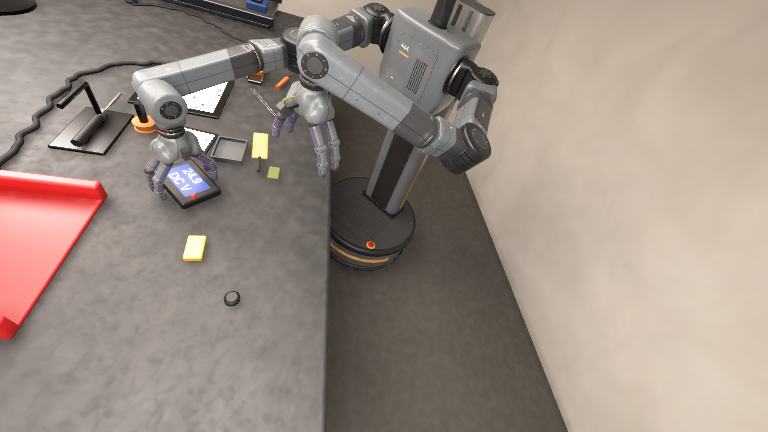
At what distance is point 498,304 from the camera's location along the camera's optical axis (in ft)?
6.34

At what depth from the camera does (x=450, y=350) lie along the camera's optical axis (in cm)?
164.0

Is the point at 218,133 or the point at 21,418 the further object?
the point at 218,133

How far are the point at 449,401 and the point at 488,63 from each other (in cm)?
260.4

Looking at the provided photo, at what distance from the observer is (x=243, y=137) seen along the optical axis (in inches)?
45.55

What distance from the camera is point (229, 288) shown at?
30.88 inches

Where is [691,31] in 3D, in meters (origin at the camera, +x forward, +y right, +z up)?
(1.231, 1.266, 0.760)

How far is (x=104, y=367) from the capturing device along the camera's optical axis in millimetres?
613

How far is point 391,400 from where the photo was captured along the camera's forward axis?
1.40 meters

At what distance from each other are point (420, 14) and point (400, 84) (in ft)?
0.75

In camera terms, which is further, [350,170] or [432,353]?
[350,170]

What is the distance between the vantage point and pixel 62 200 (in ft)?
2.59

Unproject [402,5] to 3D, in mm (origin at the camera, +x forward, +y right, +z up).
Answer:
(2912, 180, 2050)

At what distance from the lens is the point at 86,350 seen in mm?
622

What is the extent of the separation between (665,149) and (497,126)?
124.7 cm

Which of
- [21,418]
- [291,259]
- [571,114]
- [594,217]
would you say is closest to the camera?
[21,418]

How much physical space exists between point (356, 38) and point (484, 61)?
2.08 m

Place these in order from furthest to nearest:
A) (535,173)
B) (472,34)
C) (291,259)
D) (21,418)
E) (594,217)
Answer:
(535,173) > (594,217) > (472,34) > (291,259) > (21,418)

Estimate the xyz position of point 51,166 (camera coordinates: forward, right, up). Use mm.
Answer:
(854, -950, 141)

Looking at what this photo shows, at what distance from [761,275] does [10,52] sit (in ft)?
8.87

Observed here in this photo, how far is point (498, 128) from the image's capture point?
7.841 feet

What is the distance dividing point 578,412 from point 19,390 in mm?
2024

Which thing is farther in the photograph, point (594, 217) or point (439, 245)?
point (439, 245)
